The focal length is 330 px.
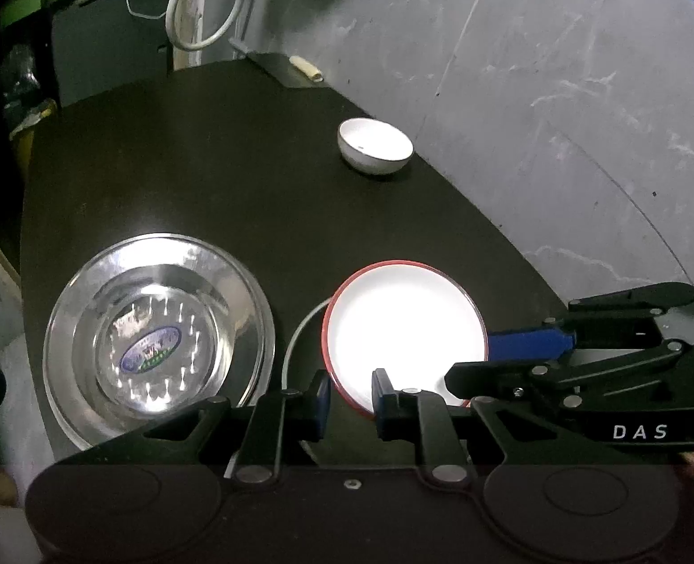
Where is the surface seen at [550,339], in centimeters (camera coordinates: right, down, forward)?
(10.3, 2.8, 14.5)

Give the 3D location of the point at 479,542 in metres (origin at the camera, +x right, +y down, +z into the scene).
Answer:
(0.021, 0.041, 0.038)

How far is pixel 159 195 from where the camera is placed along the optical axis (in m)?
0.277

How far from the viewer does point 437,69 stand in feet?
1.108

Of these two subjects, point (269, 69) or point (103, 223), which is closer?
point (103, 223)

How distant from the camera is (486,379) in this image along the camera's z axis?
0.417 ft

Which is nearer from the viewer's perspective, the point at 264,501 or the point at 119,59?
the point at 264,501

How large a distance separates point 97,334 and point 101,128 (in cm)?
32.6

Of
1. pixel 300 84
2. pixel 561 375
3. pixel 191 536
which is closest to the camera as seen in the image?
pixel 191 536

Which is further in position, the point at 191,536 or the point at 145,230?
the point at 145,230

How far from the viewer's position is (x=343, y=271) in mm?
275

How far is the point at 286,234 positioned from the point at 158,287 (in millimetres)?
118

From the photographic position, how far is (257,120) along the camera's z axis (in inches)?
15.07

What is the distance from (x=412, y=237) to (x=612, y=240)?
0.215 meters

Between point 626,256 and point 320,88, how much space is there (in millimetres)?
490

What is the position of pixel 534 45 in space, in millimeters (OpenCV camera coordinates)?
(187, -242, 233)

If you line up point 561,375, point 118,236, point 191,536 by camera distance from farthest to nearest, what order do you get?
point 118,236
point 561,375
point 191,536

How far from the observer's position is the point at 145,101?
0.374 m

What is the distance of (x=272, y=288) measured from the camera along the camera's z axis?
0.250 m

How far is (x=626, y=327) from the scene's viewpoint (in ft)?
0.412

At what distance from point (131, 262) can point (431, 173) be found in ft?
1.135

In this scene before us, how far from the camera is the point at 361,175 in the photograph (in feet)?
1.173

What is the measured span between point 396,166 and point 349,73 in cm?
23.4
